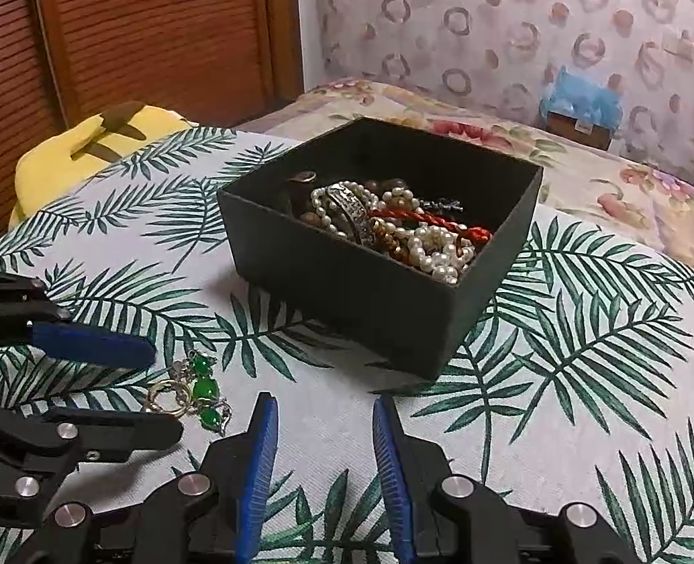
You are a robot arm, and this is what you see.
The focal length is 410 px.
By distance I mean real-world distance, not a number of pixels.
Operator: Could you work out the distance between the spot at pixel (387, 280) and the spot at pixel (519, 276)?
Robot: 112mm
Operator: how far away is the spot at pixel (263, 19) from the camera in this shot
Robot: 1118mm
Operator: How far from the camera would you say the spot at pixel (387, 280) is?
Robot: 153mm
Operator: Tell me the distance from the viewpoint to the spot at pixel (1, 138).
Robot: 603mm
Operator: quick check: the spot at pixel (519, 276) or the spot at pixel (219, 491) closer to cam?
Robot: the spot at pixel (219, 491)
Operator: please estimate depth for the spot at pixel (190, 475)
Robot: 77mm
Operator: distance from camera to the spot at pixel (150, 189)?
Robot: 328mm
